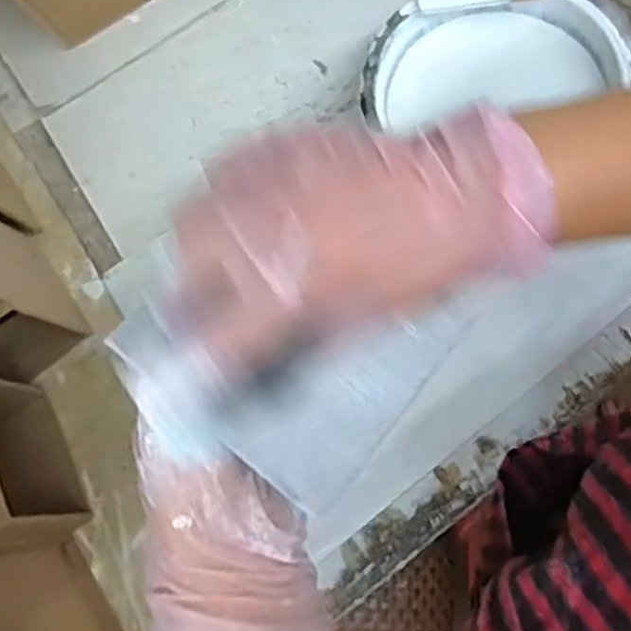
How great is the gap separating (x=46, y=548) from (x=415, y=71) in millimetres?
438

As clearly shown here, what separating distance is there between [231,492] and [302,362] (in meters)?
0.084

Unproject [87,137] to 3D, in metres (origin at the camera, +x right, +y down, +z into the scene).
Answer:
(-0.205, -0.170, 0.731)

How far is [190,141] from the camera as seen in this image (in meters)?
0.704

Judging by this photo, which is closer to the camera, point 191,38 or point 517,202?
point 517,202

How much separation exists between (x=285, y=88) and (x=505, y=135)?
47.8cm

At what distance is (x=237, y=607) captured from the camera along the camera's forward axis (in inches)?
12.84

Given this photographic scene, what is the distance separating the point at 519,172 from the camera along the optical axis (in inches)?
10.13

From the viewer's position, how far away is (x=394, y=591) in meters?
0.772

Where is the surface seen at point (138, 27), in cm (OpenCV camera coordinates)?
(-17.1, -28.5, 74.4)

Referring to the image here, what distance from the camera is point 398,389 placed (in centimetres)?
33.0

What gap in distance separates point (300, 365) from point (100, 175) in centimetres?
51.5

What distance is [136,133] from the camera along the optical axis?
0.720 metres

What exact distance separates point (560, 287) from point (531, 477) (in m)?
0.189

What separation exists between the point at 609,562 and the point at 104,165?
0.593 m

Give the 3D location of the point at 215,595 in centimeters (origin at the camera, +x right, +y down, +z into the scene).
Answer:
(-3.4, 10.4, 32.5)

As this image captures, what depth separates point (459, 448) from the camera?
1.967 feet

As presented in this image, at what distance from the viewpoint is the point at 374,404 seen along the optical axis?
329mm

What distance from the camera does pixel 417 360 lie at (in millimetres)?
333
